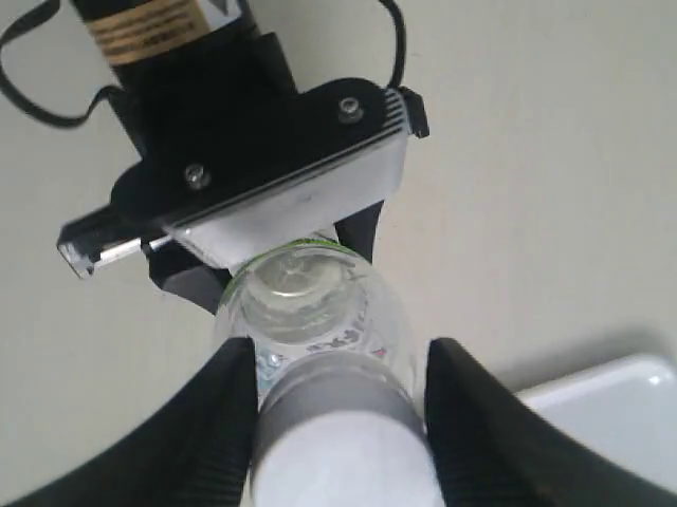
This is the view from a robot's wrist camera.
In this image, the depth of the surface at column 162, row 142 is roughly 7 in.
The surface at column 119, row 326 lies at a distance from the surface at column 653, row 166 of about 15 in.
The straight-line distance between the surface at column 20, row 411 and the surface at column 529, row 349 is 13 in.
